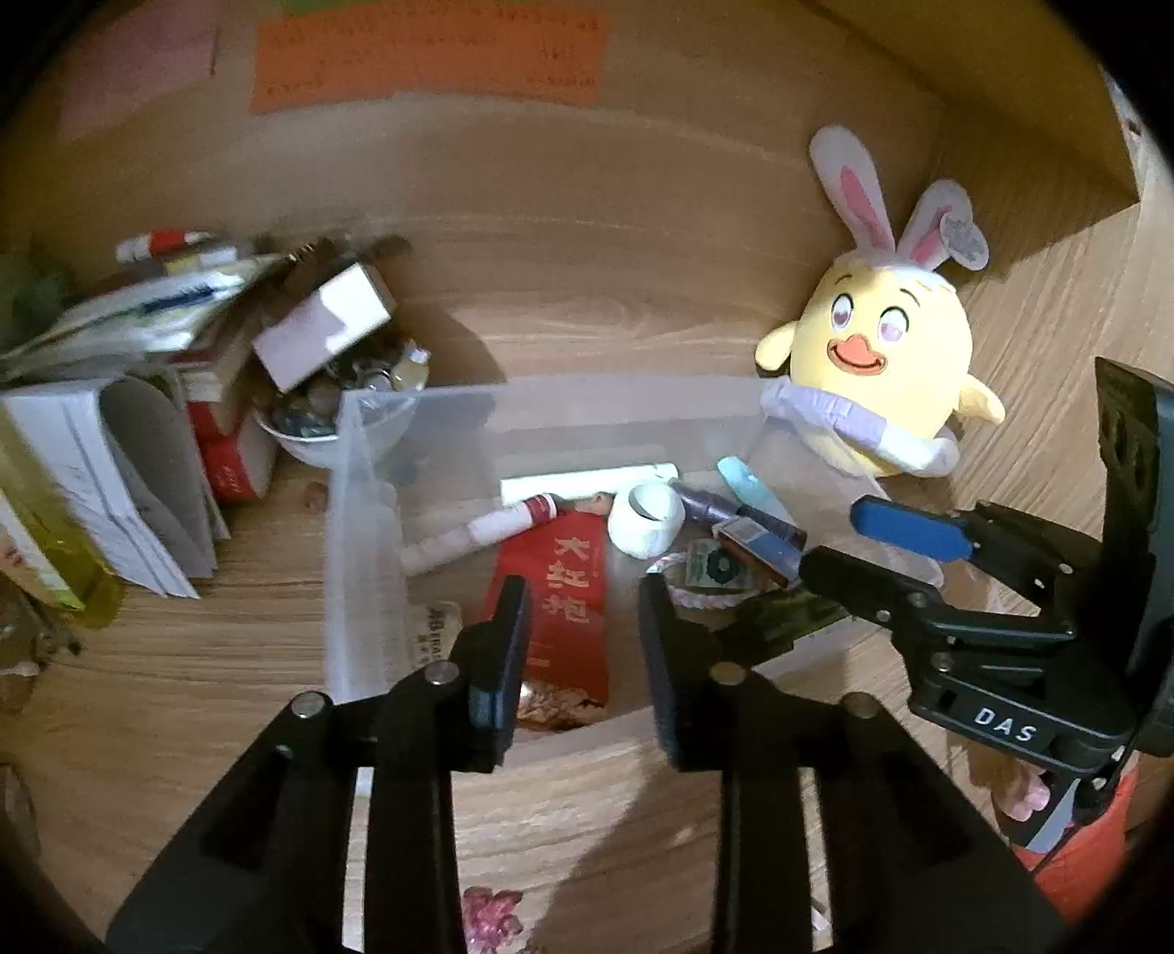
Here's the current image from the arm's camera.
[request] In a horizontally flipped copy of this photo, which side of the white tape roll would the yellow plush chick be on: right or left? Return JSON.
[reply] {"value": "left"}
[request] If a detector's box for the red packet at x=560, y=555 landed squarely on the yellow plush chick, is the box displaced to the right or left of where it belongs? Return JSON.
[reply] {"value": "right"}
